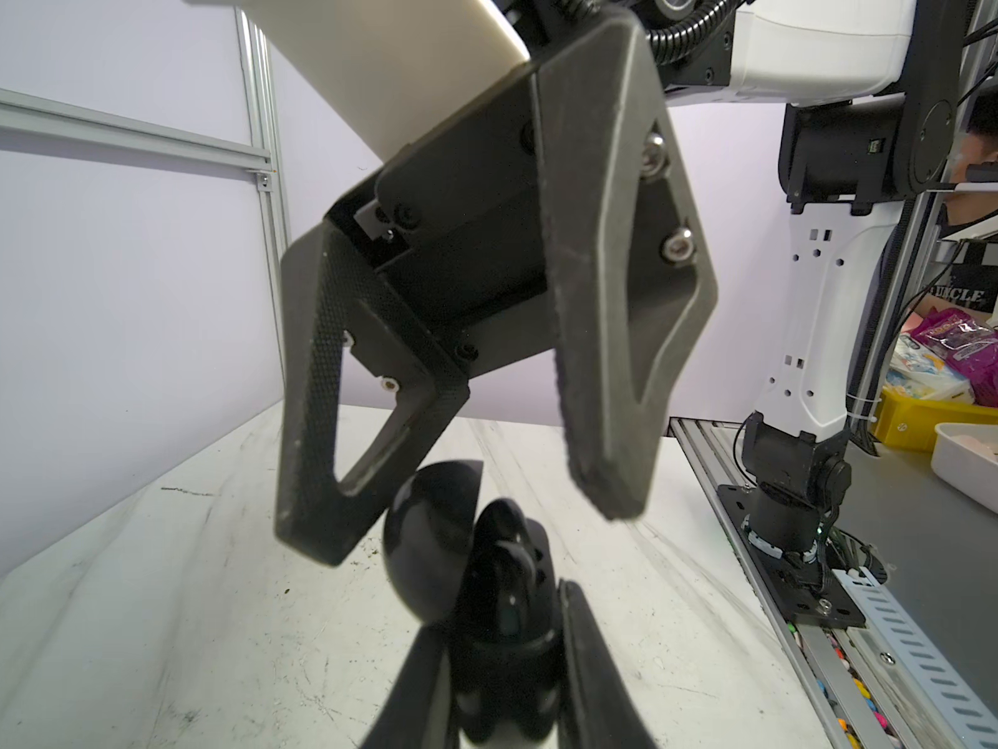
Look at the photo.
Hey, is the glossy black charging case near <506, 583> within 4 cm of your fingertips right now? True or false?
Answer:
true
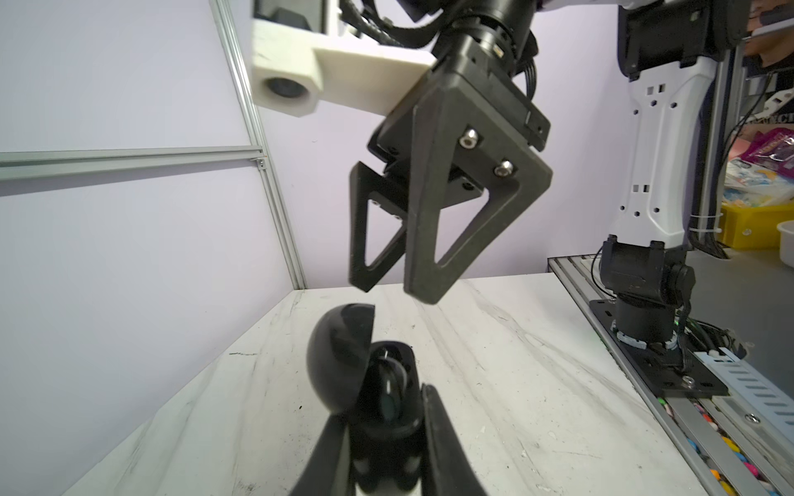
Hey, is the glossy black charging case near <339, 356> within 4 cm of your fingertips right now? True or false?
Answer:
true
